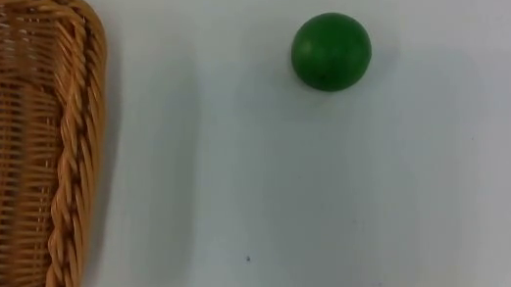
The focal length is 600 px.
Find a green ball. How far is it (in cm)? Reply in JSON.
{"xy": [331, 52], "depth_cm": 33.1}
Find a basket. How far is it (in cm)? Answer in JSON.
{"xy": [78, 181], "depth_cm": 29.2}
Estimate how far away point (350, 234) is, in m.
0.34
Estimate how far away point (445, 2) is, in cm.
37.2
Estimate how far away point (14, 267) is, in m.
0.33
